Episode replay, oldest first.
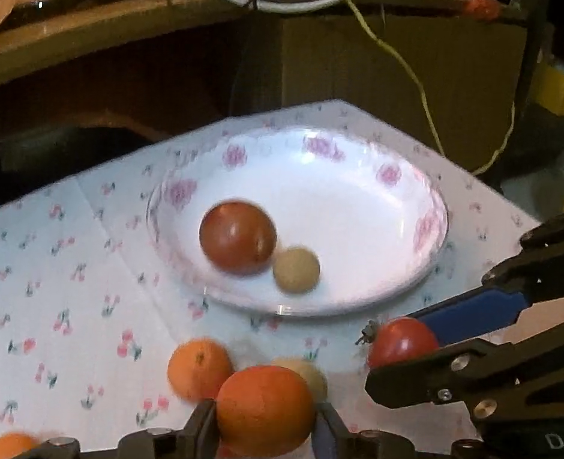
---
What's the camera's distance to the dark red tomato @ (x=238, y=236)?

0.234 meters or so.

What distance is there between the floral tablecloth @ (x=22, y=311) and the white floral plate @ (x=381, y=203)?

Around 0.245 meters.

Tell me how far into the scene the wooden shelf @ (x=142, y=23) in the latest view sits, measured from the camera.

Its depth is about 0.315 meters.

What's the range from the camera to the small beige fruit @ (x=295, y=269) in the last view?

Close to 0.233 meters.

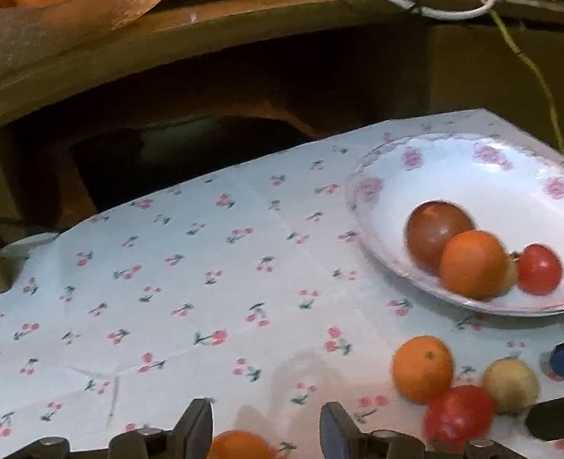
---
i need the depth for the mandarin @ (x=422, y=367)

0.186 meters.

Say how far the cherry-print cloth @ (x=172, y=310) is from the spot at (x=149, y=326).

About 0.017 meters, straight-line.

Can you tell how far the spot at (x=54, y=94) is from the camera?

0.261 meters.

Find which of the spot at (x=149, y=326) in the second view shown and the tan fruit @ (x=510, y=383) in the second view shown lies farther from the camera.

The spot at (x=149, y=326) in the second view shown is deeper.

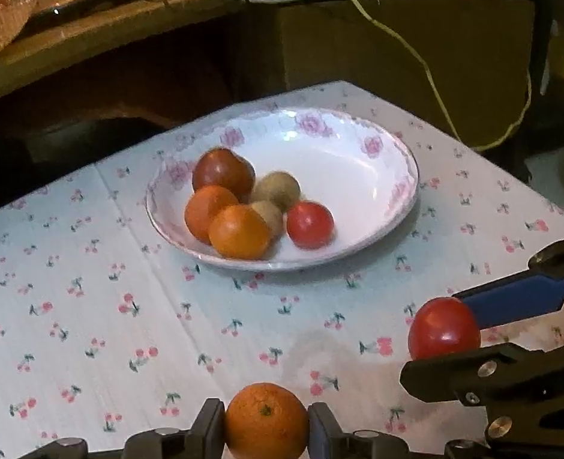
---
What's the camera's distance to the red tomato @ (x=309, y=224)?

The red tomato @ (x=309, y=224) sits about 0.260 meters away.

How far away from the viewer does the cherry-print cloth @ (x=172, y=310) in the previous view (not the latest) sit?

About 0.251 meters.

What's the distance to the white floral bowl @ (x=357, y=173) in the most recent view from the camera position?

0.327 meters.

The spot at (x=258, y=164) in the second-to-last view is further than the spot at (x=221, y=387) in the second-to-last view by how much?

By about 0.164 meters.

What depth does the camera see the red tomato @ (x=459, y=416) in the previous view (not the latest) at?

About 0.163 meters from the camera.

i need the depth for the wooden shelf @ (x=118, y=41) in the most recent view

0.354 meters from the camera.

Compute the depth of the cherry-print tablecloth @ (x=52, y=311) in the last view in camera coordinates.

Close to 0.264 meters.

